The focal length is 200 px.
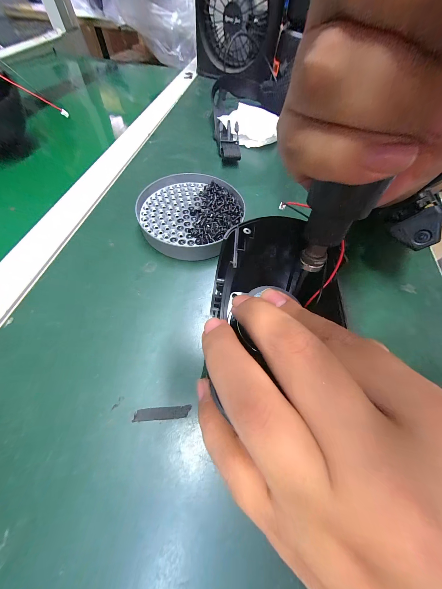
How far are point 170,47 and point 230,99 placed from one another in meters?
0.450

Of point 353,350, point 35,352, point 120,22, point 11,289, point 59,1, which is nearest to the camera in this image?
point 353,350

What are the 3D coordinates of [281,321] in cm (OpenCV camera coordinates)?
(2.5, 1.1, 8.1)

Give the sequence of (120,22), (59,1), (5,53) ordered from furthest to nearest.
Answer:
(120,22)
(59,1)
(5,53)

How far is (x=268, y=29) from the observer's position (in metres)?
0.372

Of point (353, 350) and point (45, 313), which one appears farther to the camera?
point (45, 313)

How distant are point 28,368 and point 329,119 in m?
0.219

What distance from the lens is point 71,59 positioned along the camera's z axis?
57.1cm

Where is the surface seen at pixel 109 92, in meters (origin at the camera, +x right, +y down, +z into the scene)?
(-0.434, -0.783, 0.763)

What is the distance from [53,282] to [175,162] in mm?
224

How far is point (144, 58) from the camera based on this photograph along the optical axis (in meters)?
0.665

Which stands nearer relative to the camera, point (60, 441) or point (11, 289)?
point (60, 441)

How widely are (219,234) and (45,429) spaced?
0.651 feet

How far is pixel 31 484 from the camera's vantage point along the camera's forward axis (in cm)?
11.5

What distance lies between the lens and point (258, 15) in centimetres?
35.5

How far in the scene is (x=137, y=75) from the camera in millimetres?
657

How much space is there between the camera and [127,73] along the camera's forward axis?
65.3cm

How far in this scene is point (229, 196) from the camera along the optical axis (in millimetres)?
229

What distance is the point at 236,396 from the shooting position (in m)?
0.064

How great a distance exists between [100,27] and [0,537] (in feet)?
3.746

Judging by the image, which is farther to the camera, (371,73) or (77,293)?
(77,293)

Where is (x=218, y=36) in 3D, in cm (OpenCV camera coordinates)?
(-0.5, -52.1, 39.7)

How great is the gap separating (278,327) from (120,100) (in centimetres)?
115.9
